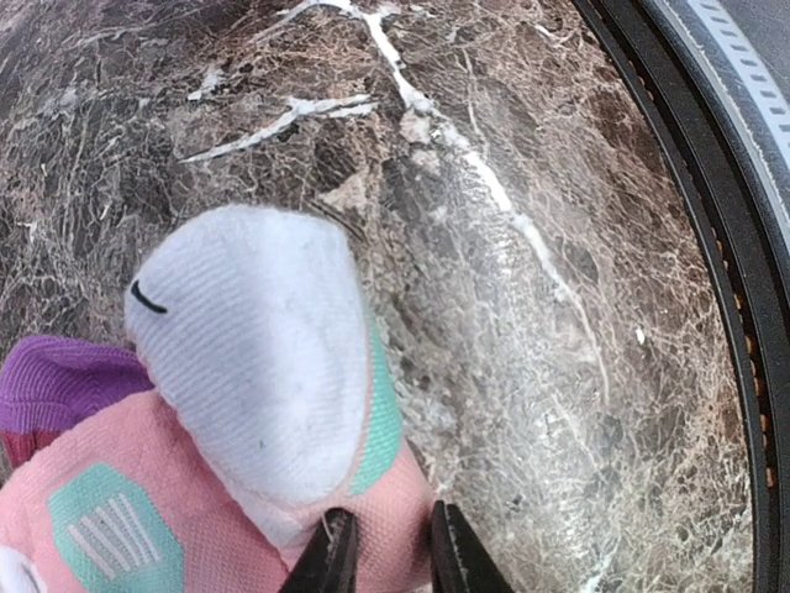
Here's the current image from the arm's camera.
Operator: Is the black rail at 728,246 at a distance of at most 0.08m from the gripper's fingertips, in a straight line?
A: No
B: Yes
Robot: A
Operator: Sideways direction to move the gripper away from the salmon-pink sock at 135,494?
A: right
B: left
Robot: A
Operator: which way does the salmon-pink sock at 135,494 move in the image to get to the black rail at 728,246, up or down?
A: up
B: down
Robot: A
